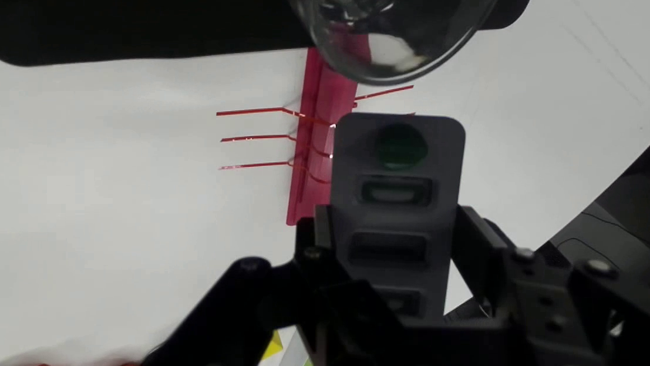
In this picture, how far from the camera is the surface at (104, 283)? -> Maybe 36.9 cm.
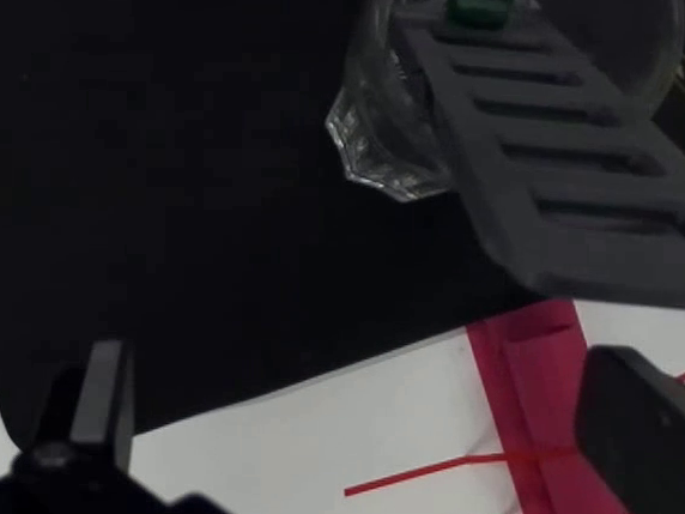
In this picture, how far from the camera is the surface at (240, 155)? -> Maybe 32.5 cm.
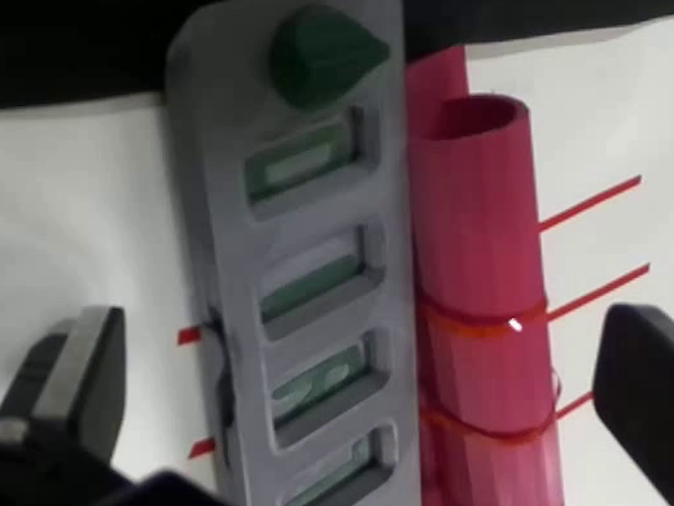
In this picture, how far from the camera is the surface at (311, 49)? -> Maybe 14.7 cm.
